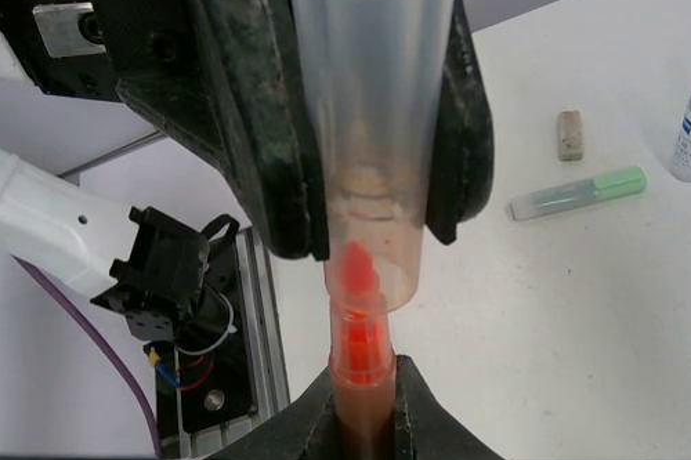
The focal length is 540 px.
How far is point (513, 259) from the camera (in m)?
0.485
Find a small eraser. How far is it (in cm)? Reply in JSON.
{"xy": [570, 130], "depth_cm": 51.8}
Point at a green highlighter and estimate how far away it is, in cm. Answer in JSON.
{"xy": [628, 181], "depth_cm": 47.5}
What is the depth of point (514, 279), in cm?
47.5
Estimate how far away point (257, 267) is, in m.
0.554
